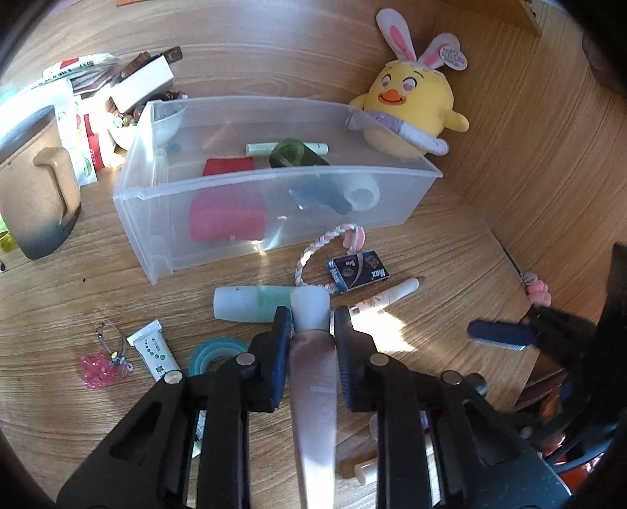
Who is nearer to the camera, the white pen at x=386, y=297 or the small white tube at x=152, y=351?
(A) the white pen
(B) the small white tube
B
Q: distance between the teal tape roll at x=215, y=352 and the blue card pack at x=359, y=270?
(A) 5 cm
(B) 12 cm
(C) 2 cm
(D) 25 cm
B
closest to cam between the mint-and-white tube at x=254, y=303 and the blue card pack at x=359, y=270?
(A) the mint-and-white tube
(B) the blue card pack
A
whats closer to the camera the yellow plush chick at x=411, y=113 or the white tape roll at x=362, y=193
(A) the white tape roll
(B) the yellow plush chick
A
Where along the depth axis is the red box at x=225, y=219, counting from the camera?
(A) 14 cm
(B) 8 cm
A
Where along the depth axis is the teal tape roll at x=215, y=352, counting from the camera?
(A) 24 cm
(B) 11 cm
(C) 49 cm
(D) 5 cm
B
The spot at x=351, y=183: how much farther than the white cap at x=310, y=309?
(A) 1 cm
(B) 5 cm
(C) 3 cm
B
